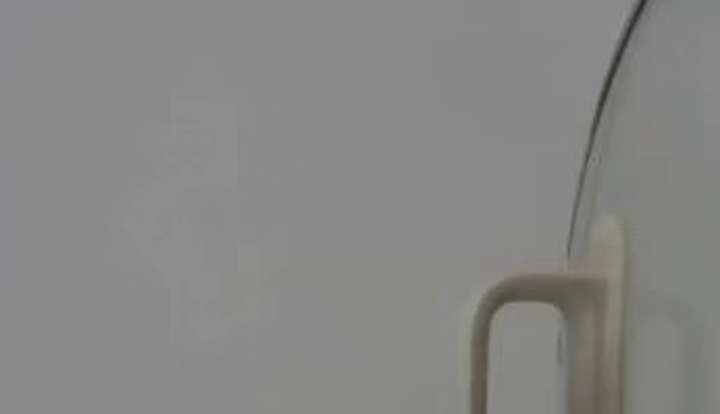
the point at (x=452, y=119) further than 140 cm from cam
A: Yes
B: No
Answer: B
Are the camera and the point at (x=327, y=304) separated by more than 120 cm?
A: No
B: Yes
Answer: A
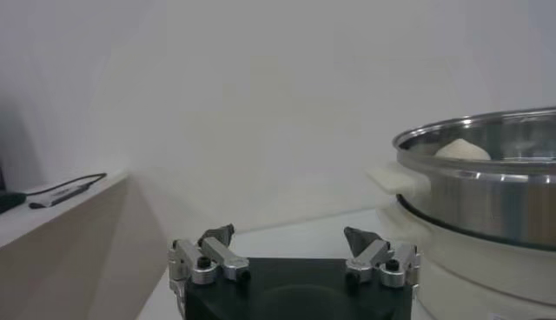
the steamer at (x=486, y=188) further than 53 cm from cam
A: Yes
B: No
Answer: B
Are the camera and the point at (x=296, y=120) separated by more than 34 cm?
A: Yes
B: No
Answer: A
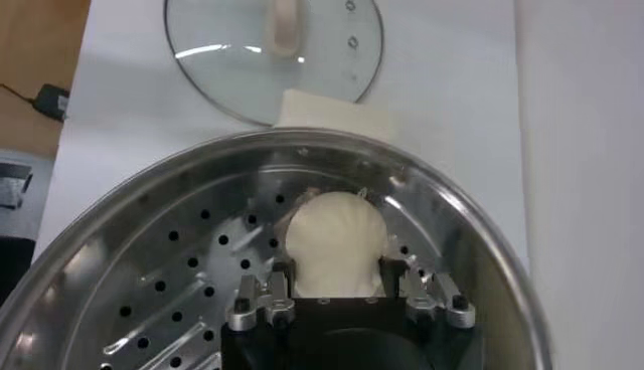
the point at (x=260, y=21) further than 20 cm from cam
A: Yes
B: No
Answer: A
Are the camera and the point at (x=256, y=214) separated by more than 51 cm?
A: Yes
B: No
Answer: B
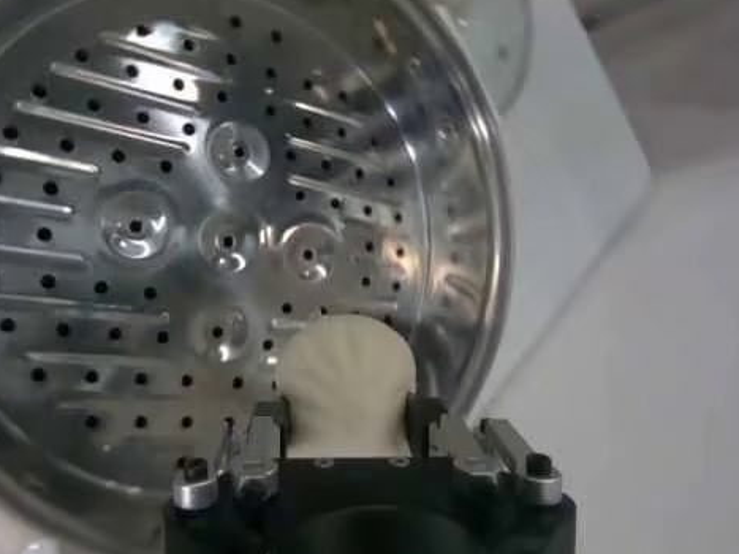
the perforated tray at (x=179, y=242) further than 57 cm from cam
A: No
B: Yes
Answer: A
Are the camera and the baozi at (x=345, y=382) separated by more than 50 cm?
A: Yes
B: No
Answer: B
